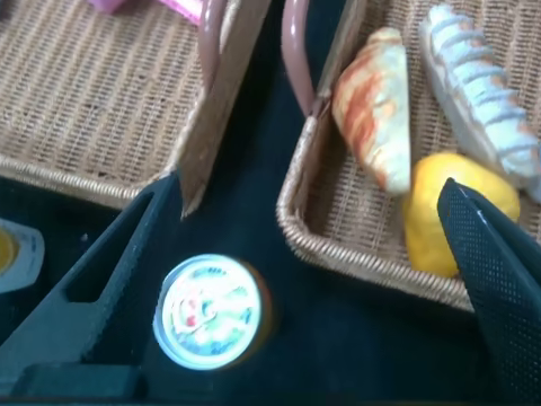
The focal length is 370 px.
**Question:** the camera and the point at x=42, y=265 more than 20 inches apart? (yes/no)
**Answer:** no

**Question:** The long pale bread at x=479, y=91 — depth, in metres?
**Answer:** 0.238 metres

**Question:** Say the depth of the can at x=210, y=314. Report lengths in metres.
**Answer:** 0.199 metres

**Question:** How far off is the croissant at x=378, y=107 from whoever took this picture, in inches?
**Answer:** 8.9 inches

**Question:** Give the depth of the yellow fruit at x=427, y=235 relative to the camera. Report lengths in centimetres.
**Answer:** 23.1 centimetres

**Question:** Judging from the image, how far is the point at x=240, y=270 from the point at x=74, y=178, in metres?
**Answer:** 0.141 metres

